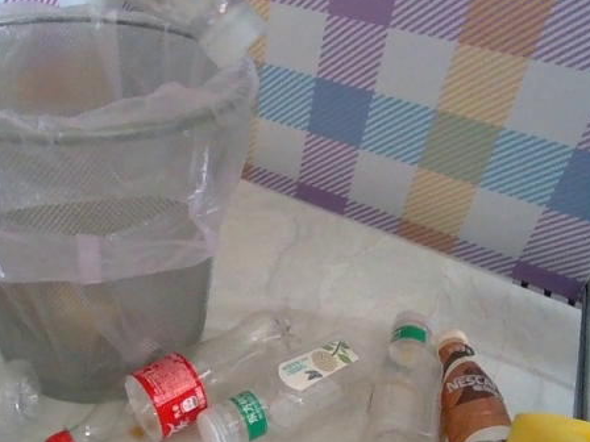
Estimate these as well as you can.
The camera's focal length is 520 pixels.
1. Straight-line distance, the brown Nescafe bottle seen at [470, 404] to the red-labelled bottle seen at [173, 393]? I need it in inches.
about 9.9 inches
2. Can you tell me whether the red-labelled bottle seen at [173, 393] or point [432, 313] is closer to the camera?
the red-labelled bottle seen at [173, 393]
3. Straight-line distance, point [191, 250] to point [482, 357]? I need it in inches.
about 15.1 inches
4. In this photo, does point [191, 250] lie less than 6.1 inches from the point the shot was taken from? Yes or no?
no
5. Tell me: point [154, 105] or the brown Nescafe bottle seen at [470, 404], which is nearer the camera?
point [154, 105]
